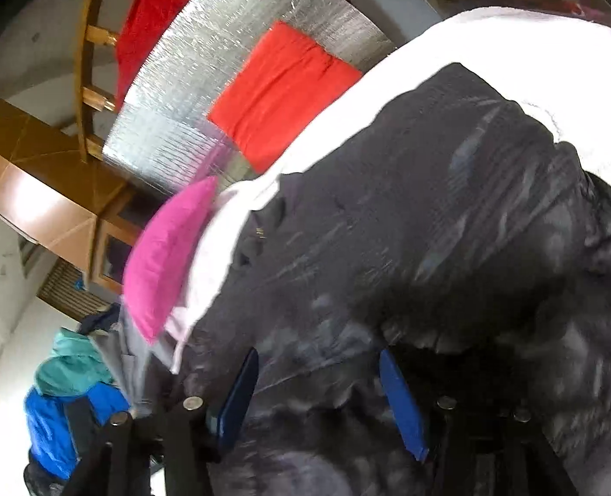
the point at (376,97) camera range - 34.4 centimetres
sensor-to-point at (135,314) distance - 51.0 centimetres
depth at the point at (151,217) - 93.9 centimetres
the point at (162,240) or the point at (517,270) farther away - the point at (162,240)
